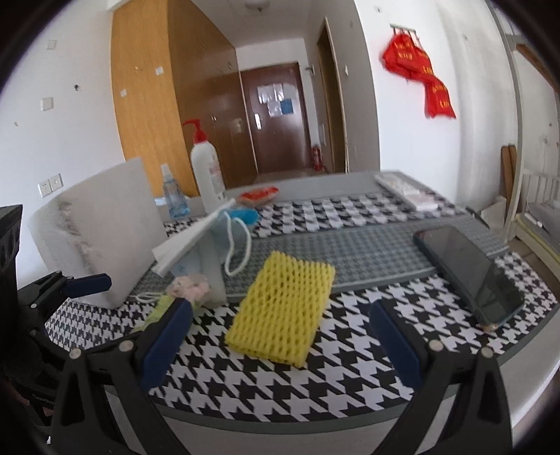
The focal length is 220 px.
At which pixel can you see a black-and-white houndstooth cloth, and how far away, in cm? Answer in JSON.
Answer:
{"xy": [266, 382], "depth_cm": 12.8}

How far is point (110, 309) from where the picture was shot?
0.672ft

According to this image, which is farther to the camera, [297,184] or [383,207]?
[297,184]

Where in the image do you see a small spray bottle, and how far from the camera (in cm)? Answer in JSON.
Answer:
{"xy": [173, 196], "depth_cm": 42.9}

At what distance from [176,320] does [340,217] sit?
28.5cm

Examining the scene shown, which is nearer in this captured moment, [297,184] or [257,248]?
[257,248]

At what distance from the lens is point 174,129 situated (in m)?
1.209

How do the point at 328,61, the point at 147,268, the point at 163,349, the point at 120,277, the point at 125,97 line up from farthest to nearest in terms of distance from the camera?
the point at 328,61 > the point at 125,97 > the point at 147,268 > the point at 120,277 > the point at 163,349

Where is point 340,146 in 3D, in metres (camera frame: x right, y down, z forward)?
(0.764, -1.170, 2.500)

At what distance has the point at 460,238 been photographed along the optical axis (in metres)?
0.201

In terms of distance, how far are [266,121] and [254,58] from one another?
1.254 m

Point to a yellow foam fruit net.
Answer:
(284, 308)

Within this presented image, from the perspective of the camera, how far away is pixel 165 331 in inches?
3.04

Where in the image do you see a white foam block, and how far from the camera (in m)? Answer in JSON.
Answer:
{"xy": [102, 231], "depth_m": 0.190}

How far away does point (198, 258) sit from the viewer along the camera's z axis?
9.71 inches

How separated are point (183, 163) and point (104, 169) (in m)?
0.624

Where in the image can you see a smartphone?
(469,270)

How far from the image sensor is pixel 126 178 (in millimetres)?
236

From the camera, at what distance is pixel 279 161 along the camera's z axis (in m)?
3.713

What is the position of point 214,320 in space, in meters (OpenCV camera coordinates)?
(-0.062, 0.077, 0.185)

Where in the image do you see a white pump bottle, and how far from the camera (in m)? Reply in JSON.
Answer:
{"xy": [207, 175], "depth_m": 0.375}

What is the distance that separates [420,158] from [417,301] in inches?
55.29

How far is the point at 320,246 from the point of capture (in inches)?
10.41
